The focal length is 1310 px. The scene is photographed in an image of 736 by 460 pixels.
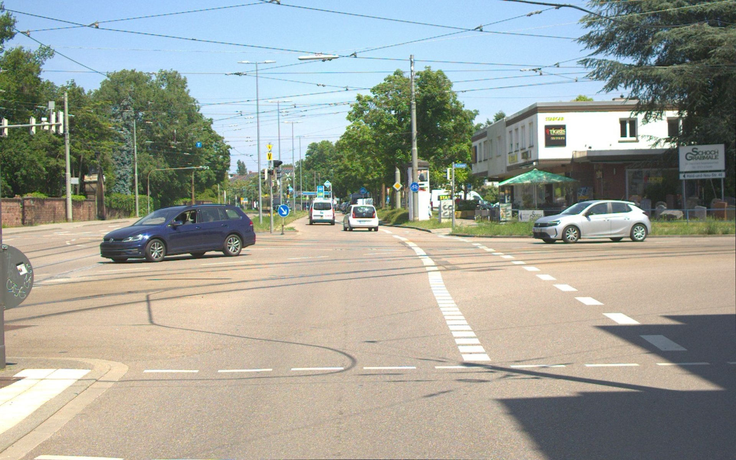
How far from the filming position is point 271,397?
1027cm

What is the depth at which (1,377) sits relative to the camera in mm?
11410

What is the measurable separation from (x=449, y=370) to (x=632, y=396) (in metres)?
2.05

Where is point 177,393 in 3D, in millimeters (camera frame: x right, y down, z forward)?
(-1525, 1358, 10648)

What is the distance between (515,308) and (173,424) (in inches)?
374

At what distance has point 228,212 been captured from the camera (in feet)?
122

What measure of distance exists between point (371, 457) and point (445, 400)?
7.34 feet

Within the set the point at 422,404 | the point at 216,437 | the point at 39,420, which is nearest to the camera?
the point at 216,437

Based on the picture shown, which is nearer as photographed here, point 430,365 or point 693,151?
point 430,365

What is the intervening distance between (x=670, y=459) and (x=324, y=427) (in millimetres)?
2380

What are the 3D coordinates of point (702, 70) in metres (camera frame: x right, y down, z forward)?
(15.13, -6.91, 58.97)

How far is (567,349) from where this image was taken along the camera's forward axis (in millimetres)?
13375

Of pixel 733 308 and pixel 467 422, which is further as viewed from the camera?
pixel 733 308

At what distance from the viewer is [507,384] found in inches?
429

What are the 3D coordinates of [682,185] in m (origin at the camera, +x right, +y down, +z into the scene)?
(16.61, -2.08, 68.88)

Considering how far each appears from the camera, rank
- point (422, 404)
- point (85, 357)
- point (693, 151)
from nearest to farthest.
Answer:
point (422, 404)
point (85, 357)
point (693, 151)

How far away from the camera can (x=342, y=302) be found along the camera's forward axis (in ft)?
64.9

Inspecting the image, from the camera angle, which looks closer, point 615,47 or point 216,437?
point 216,437

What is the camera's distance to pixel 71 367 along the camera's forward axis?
39.4 ft

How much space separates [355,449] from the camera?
8208mm

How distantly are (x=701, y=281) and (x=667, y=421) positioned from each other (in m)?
14.3

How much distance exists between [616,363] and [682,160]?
56.9 meters

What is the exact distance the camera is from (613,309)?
17864 millimetres
